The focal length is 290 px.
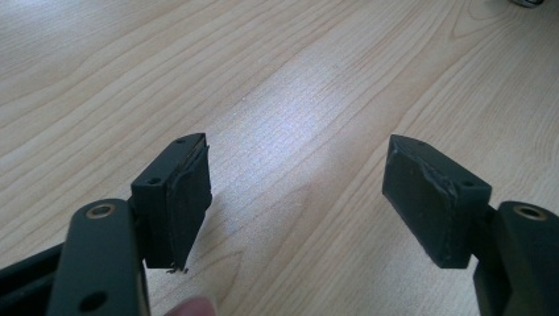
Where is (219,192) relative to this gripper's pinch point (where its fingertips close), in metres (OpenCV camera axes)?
(-0.030, 0.019, 0.014)

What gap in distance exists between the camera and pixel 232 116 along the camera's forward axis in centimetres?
13.9

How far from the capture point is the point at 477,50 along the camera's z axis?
17.5 centimetres

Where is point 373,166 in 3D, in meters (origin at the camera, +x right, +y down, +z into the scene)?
(0.044, 0.004, 0.133)

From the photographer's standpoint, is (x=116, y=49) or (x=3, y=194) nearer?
(x=3, y=194)

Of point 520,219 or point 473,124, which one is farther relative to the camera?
point 473,124

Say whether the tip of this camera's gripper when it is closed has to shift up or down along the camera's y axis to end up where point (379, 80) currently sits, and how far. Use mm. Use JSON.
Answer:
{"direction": "up", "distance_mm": 38}

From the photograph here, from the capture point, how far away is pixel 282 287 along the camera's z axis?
0.108 m

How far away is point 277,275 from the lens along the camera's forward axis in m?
0.109

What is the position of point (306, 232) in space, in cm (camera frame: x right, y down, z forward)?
(1.1, 3.1, 11.8)

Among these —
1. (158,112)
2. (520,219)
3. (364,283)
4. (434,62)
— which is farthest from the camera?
(434,62)

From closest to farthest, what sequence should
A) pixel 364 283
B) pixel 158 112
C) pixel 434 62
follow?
1. pixel 364 283
2. pixel 158 112
3. pixel 434 62

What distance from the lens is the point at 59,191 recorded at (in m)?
0.116

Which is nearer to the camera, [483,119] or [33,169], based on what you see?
[33,169]

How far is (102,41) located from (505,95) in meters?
0.225

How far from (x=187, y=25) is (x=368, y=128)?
0.383 feet

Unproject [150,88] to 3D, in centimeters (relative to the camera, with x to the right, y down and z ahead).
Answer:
(-6.4, -3.5, 14.2)

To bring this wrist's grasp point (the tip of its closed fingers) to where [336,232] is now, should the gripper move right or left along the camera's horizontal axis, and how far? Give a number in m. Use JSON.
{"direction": "right", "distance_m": 0.019}

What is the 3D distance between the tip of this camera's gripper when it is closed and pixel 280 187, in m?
0.025

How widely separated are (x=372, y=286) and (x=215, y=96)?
11.1 cm

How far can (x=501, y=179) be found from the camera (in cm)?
13.6

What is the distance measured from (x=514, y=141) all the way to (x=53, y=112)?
22.7cm

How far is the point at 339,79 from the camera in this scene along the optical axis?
0.155m

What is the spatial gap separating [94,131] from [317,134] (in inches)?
4.05

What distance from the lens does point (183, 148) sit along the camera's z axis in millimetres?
88

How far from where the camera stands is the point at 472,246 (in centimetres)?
7.1

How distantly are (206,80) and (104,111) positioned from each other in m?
0.050
